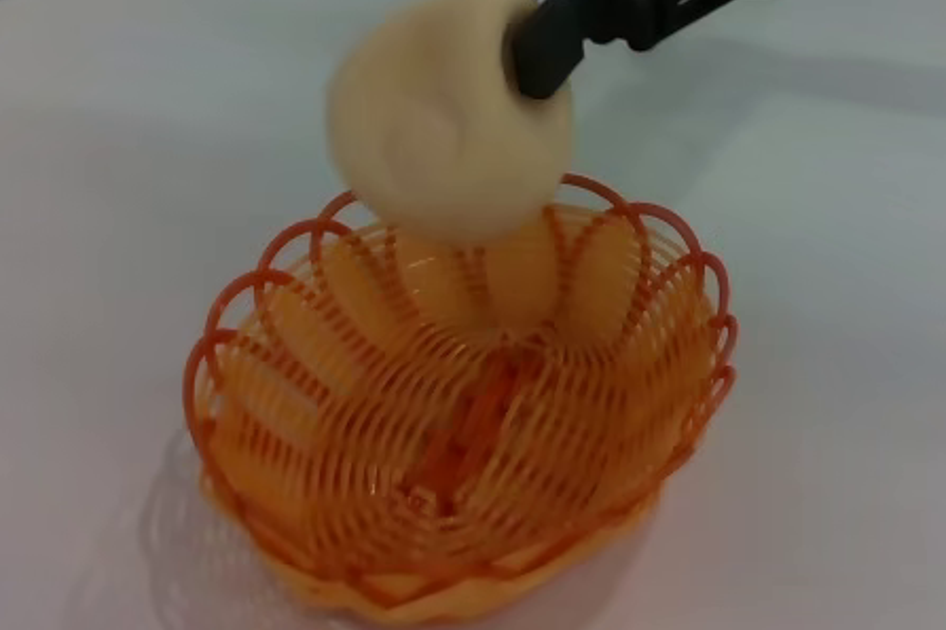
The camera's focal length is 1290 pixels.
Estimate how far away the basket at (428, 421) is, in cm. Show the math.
Physical size ~ 13.5 cm
Edges: (189, 425), (733, 379)
Apparent size = sqrt((733 - 189)**2 + (425 - 379)**2) = 546 px
Depth = focal length * physical size / apparent size = 1290 * 13.5 / 546 = 31.9 cm
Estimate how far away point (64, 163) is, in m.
0.477
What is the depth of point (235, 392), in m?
0.312
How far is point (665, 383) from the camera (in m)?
0.353
